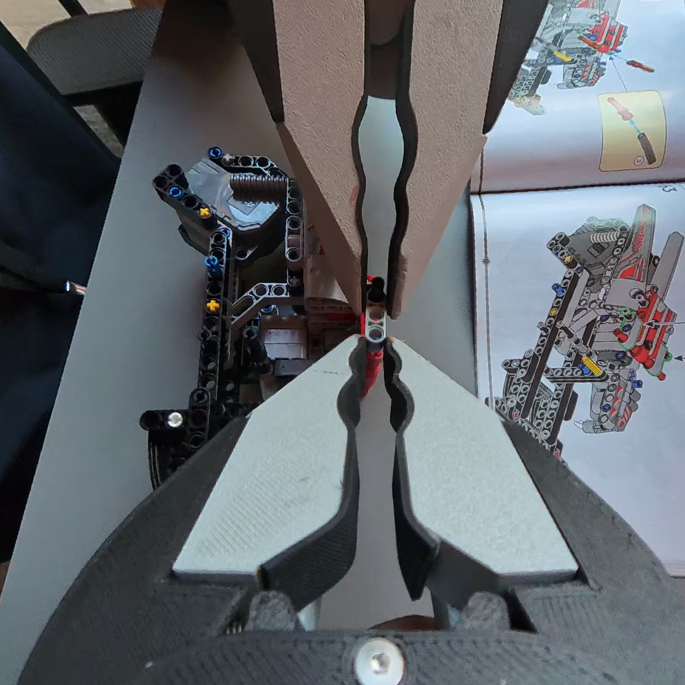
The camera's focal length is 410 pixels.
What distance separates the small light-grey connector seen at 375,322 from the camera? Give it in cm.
14.7 cm

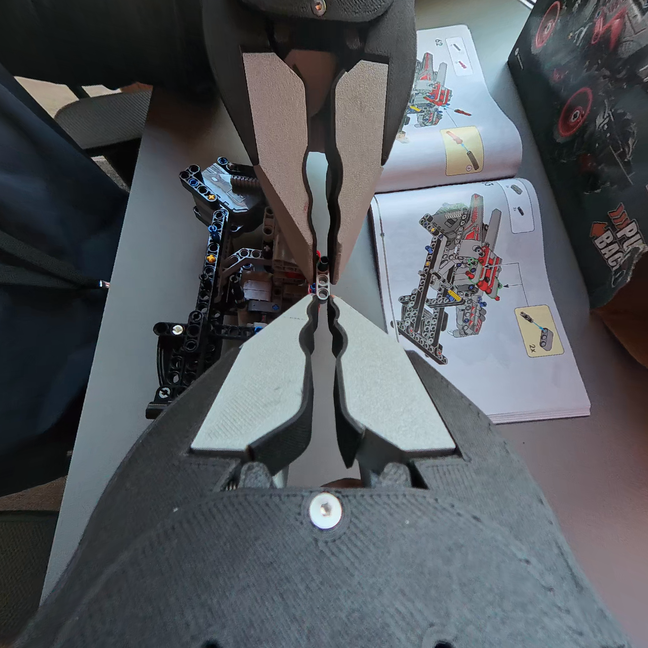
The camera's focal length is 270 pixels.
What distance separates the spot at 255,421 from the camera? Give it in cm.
7.1 cm

